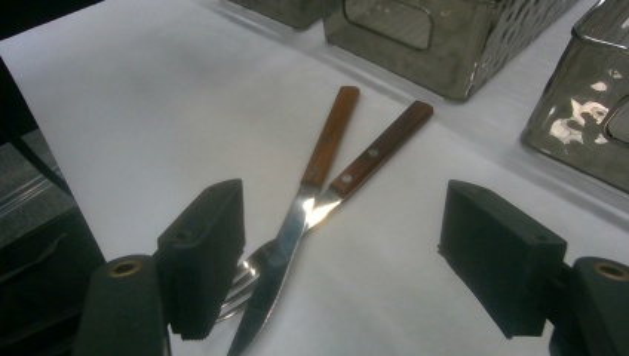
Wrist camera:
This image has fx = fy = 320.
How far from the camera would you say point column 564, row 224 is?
17.7 cm

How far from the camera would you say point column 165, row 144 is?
25.4 cm

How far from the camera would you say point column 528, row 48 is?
27.0 cm

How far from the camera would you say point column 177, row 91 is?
29.5 cm

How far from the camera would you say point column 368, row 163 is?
20.6 cm

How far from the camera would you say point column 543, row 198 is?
18.8 cm

